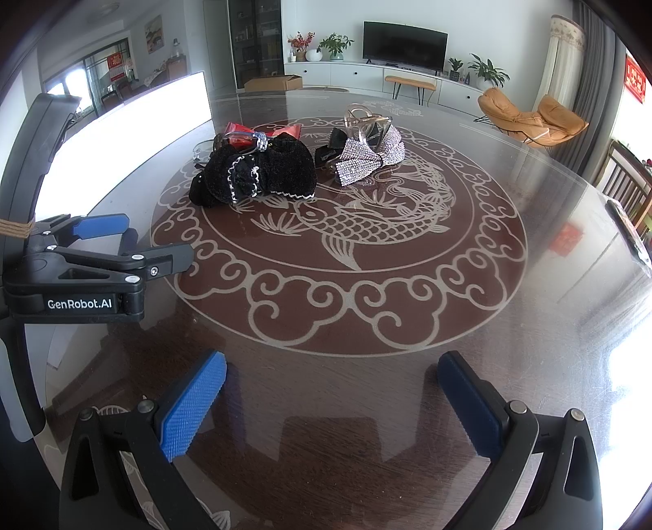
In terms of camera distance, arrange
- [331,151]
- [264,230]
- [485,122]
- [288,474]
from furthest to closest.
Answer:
[485,122], [331,151], [264,230], [288,474]

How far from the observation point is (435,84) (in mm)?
1852

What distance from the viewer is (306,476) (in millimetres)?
88

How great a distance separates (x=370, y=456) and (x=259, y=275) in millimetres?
122

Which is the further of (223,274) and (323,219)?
(323,219)

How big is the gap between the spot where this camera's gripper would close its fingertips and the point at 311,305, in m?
0.027

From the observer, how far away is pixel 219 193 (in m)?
0.164

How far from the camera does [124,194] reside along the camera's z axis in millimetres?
233

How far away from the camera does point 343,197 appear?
200 millimetres

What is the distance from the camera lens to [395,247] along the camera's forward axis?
168 mm

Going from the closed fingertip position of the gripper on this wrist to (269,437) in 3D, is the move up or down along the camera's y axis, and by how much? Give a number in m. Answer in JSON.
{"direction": "down", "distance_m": 0.039}

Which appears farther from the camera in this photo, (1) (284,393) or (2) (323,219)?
(2) (323,219)

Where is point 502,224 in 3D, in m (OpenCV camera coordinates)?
(0.160, -0.051, 0.188)

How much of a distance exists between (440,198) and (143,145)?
1.240ft

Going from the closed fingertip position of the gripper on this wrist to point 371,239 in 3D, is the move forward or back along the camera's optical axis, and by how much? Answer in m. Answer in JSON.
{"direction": "forward", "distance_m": 0.043}

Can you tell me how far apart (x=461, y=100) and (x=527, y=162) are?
255.0cm

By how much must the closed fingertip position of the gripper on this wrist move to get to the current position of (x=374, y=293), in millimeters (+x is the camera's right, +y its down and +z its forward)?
(25, -28, 17)

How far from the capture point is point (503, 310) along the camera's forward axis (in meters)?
0.137

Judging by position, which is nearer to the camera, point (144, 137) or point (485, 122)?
point (144, 137)

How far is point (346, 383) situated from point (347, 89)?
9.695 feet

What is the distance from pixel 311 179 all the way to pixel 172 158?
9.98 inches

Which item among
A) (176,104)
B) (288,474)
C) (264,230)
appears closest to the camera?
(288,474)

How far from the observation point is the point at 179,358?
12.1 centimetres

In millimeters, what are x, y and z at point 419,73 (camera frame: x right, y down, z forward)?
(925, -2133, 1826)

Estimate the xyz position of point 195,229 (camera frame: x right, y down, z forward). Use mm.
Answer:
(-111, -41, 182)

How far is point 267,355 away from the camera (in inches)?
4.90

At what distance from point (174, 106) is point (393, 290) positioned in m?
0.391
